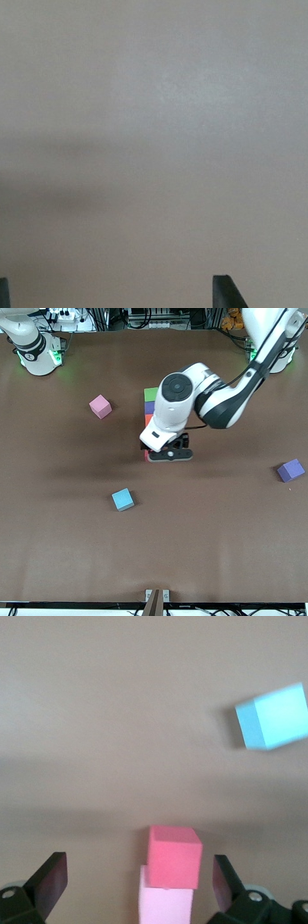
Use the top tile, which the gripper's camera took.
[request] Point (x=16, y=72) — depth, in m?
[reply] Maybe 0.548 m.
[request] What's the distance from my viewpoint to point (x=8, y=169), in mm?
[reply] About 566 mm from the camera.
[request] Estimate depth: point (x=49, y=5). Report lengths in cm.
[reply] Somewhere near 53.9 cm.
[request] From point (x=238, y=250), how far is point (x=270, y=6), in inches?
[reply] Best guess: 16.0 in.
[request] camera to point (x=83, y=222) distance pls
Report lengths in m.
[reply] Looks like 0.583 m.
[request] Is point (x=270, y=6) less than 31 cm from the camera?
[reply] no
